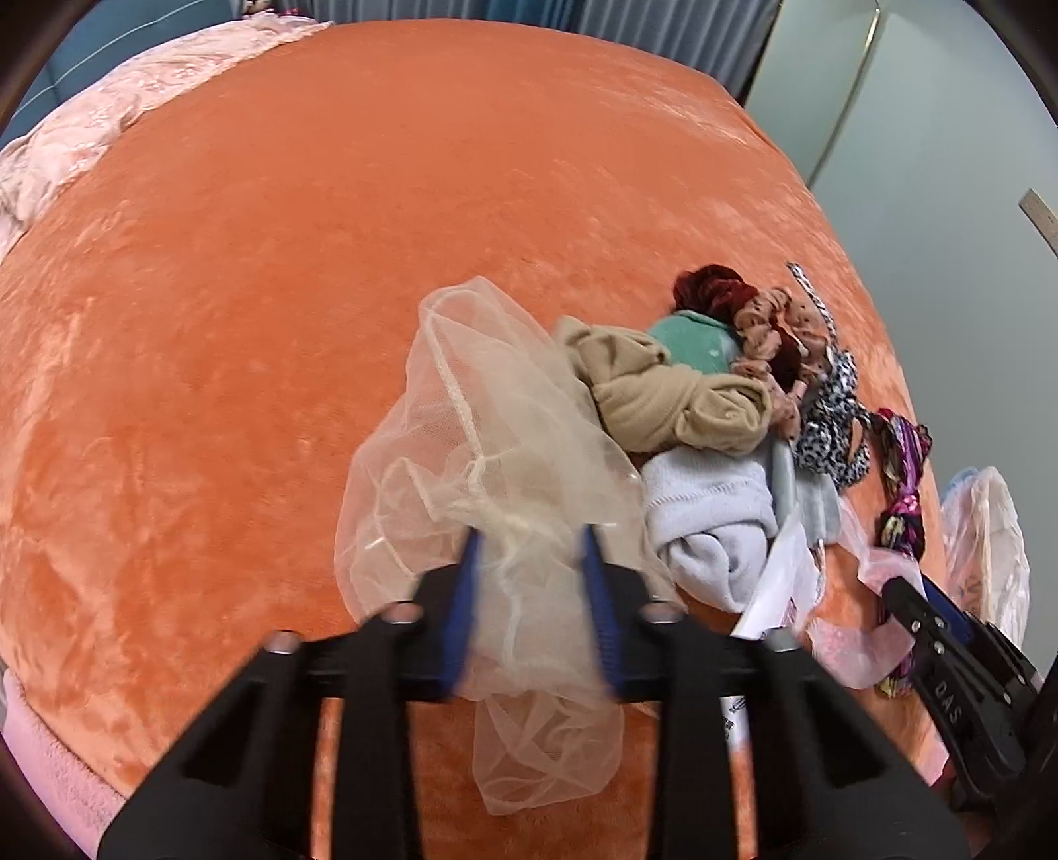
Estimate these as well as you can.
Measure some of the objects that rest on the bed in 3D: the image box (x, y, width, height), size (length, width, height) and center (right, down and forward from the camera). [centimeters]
- white rolled sock: [642, 445, 136, 168]; [6.5, 5.3, 3.9]; [7.0, 4.2, 15.1] cm
- beige rolled fabric: [555, 316, 217, 140]; [9.3, 3.7, 5.7]; [4.5, -1.1, 16.4] cm

